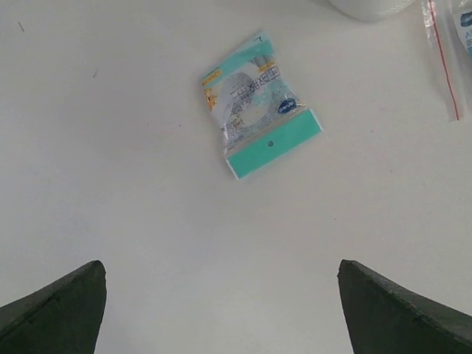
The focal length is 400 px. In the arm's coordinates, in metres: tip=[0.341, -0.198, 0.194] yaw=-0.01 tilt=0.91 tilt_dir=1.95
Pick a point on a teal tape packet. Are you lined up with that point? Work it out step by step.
Teal tape packet: at (266, 121)
Spot straight below the gripper: (326, 231)
Error right in the image ≈ -0.045 m
Error up in the image ≈ 0.087 m
Image right, in the arm's axes = (cos(yaw), sin(yaw)) = (cos(-0.01), sin(-0.01)) = (1.000, -0.010)
Image up, in the arm's axes = (-sin(yaw), cos(yaw)) = (0.010, 1.000)
Move = error right × image right + error up × image up = -0.045 × (1.000, -0.010) + 0.087 × (0.010, 1.000) = (-0.044, 0.087) m
Goal = tip + move = (0.341, -0.198) + (-0.044, 0.087) = (0.297, -0.111) m
Distance to move = √((-0.044)² + 0.087²) = 0.097 m
Lined up (within 0.02 m)? 0.097 ≥ 0.02, so no
